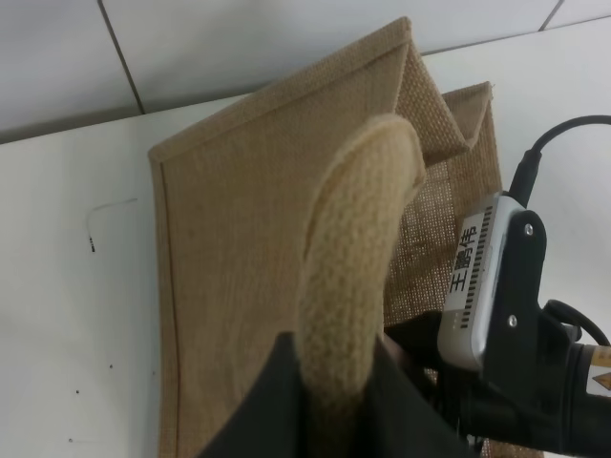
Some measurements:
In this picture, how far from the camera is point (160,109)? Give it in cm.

Its depth is about 57.2 cm.

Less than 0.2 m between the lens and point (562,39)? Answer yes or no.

no

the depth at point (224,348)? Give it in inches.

The depth is 17.3 in.

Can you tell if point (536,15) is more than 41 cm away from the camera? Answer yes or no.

yes

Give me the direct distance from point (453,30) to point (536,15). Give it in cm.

Somewhere around 7.2 cm.

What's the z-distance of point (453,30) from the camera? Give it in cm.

It's 52.8 cm away.

